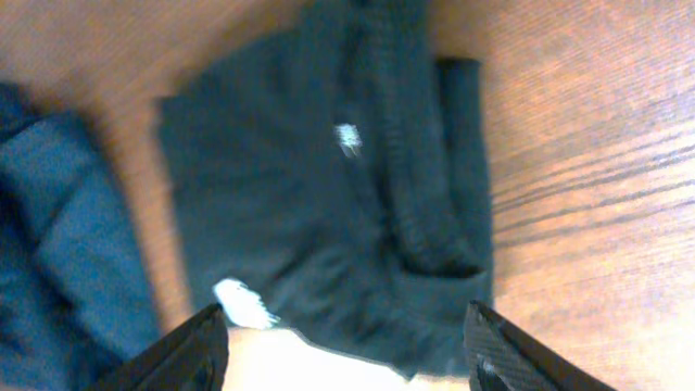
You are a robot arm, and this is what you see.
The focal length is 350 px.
Prompt: distance left right from fingers to the navy cloth at (78, 315)?
Response: 20.8 centimeters left

Prompt: Distance of the small white tag at (240, 300) from the gripper fingertips?
Response: ~12.5 centimeters

Prompt: distance from camera to the navy cloth at (78, 315)?
Response: ~27.0 centimeters

